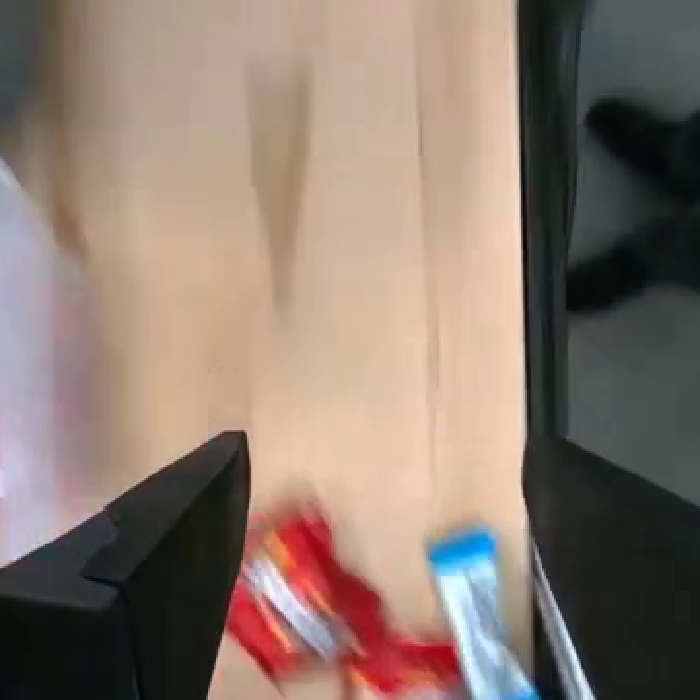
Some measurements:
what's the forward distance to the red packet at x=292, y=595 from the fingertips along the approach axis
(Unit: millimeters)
161 millimeters
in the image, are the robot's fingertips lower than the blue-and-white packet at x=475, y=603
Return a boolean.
false
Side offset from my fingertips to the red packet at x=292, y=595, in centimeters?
left 3.3 centimeters
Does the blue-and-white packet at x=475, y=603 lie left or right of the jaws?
right
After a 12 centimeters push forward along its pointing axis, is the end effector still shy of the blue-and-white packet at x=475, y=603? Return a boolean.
true
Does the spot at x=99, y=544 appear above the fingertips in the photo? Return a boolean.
false
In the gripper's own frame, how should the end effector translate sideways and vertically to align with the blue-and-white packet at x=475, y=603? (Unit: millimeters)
right 61 millimeters and down 174 millimeters
